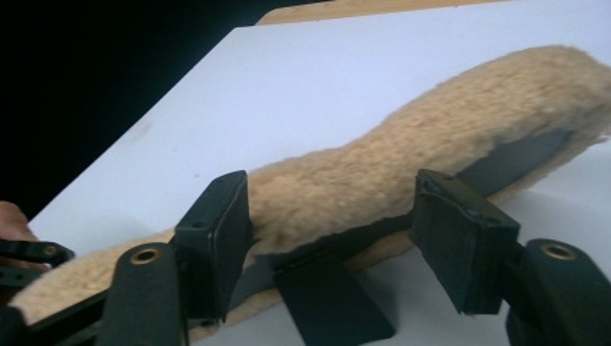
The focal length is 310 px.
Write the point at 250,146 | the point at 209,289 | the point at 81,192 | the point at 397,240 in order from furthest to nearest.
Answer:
the point at 81,192, the point at 250,146, the point at 397,240, the point at 209,289

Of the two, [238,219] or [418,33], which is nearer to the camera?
[238,219]

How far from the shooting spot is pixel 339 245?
185mm

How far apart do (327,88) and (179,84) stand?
0.932 ft

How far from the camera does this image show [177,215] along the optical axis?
0.31 metres

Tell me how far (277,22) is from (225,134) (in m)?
0.27

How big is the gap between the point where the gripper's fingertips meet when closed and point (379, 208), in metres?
0.02

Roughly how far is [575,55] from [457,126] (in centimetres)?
7.1

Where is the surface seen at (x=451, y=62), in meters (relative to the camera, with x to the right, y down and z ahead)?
(0.145, -0.108, 0.307)

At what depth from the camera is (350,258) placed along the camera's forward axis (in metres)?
0.20

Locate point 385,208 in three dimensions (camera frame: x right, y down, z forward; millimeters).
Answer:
(31, 14, 122)

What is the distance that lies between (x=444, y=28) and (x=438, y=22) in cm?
1.8

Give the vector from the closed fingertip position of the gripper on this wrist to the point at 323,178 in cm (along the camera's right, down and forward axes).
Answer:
(-0.2, -0.4, 0.9)

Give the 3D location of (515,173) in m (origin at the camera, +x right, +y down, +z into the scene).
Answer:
(0.118, 0.001, 0.175)

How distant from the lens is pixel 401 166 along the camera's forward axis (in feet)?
0.39

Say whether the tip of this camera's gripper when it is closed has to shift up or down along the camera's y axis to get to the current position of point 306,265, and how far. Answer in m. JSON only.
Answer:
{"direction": "down", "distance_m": 0.047}

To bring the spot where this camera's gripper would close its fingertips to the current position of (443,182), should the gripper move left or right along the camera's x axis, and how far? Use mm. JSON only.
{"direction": "right", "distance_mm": 31}

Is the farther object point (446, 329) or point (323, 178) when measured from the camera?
point (446, 329)

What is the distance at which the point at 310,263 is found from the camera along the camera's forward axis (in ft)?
0.59

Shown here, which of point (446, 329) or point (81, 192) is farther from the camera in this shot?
point (81, 192)

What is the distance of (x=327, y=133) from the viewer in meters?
0.31

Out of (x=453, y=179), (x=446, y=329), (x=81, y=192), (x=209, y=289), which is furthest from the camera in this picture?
(x=81, y=192)

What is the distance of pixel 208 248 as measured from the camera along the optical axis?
6.9 centimetres

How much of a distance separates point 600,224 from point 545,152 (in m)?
0.06

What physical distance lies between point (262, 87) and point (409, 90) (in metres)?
0.19

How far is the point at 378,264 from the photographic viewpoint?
0.21 meters

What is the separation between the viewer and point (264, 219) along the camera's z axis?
112 millimetres
